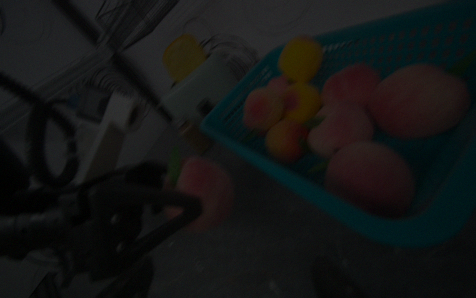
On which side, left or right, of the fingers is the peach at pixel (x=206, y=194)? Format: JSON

{"result": "left"}

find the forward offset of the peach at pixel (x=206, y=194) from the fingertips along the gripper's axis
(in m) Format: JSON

{"result_m": 0.054}

